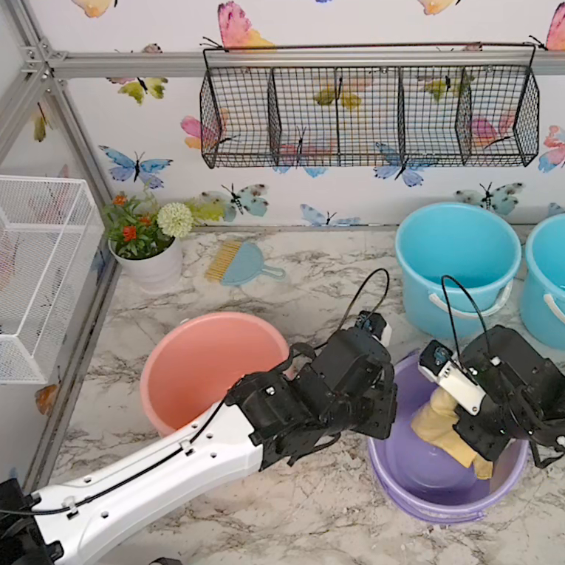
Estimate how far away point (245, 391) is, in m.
0.537
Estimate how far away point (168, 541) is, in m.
0.829
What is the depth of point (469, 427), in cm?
65.2
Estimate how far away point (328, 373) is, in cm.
56.6
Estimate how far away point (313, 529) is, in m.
0.839
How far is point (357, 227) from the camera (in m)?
1.275
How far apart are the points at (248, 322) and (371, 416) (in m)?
0.285
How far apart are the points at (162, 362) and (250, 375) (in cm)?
30.4
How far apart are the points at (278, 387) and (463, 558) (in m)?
0.464
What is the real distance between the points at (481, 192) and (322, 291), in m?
0.412
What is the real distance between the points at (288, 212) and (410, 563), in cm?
75.6
